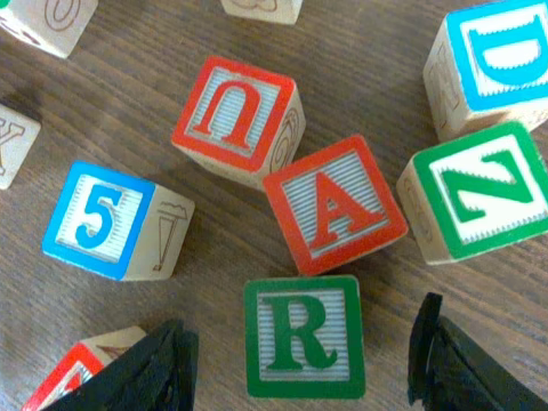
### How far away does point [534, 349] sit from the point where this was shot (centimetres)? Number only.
10.9

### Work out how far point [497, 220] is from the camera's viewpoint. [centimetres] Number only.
9.1

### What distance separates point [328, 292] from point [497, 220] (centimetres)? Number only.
4.6

